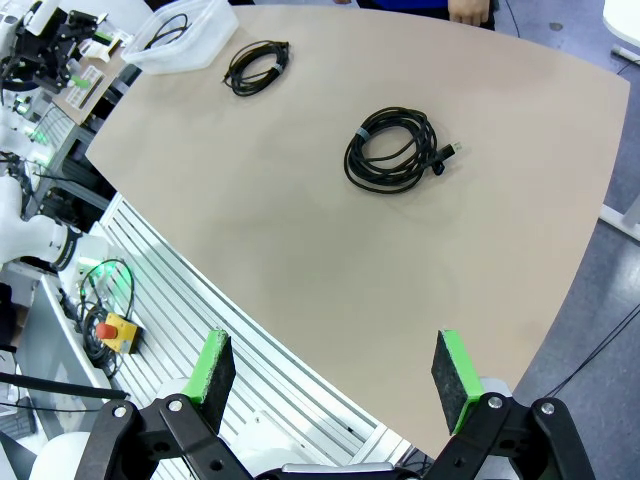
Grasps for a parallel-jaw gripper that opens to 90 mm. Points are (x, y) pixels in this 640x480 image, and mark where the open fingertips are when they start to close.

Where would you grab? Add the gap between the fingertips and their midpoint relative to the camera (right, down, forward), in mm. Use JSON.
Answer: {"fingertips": [[392, 150], [444, 180]], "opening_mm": 89, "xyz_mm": [129, -110, 463]}

